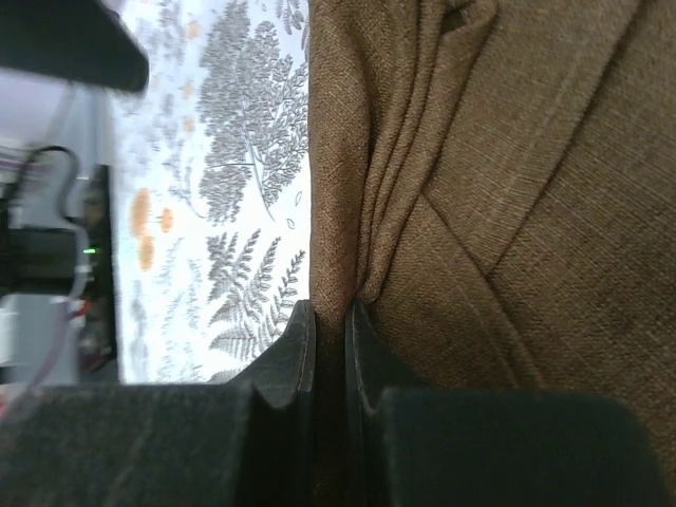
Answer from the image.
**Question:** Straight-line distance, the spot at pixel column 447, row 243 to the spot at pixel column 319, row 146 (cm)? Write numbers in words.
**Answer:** five centimetres

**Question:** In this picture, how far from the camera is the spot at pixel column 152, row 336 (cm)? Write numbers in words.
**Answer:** twenty-nine centimetres

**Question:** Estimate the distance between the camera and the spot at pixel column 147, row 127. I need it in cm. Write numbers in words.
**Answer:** thirty-four centimetres

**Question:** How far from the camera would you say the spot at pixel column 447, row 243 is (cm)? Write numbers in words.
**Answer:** thirteen centimetres

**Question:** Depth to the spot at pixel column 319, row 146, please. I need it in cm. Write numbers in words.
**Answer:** fourteen centimetres

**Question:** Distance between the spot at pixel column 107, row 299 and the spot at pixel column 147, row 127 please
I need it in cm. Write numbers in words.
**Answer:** fifteen centimetres

